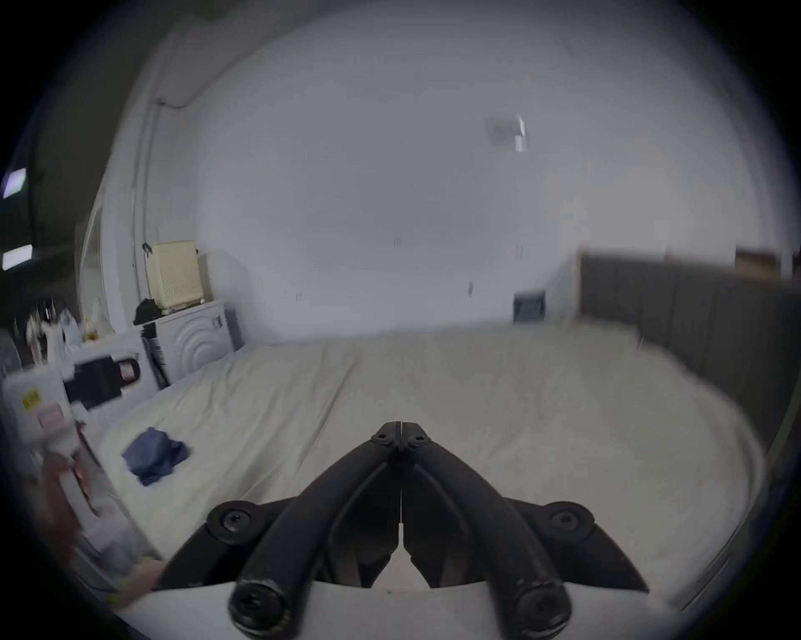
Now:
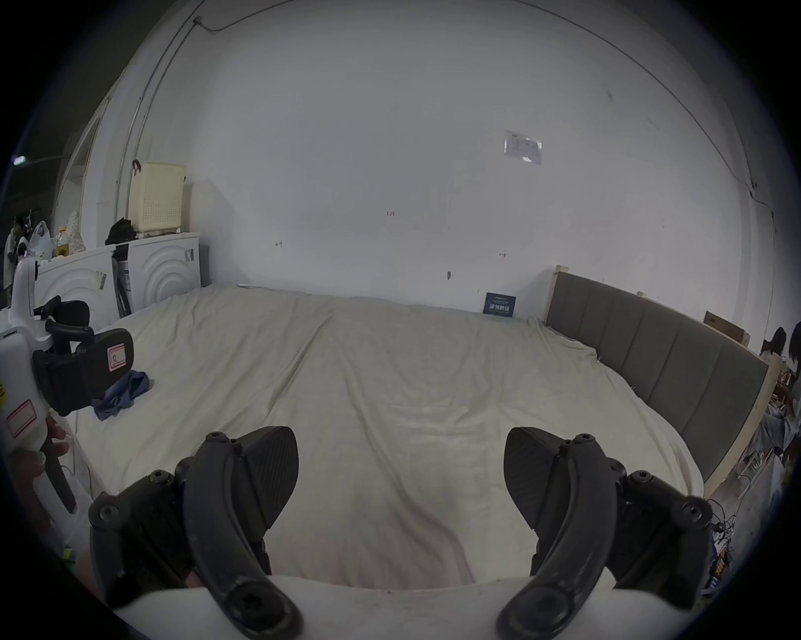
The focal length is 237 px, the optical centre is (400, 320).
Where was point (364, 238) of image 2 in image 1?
[378, 273]
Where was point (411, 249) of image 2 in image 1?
[426, 273]
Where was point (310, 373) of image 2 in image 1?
[338, 424]
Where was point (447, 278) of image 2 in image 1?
[468, 293]
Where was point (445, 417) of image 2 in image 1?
[477, 451]
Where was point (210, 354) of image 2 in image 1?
[244, 417]
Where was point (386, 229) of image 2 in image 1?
[397, 259]
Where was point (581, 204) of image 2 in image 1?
[584, 178]
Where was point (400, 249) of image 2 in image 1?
[415, 275]
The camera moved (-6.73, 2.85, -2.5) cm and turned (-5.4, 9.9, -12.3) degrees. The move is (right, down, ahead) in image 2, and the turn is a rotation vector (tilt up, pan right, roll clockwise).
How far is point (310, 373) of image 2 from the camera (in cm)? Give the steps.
Match in image 1: (338, 424)
Lens distortion: too large to triangulate
Depth ≈ 52.3 cm
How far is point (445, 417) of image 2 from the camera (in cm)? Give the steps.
Match in image 1: (477, 451)
Lens distortion: too large to triangulate
Depth ≈ 44.1 cm
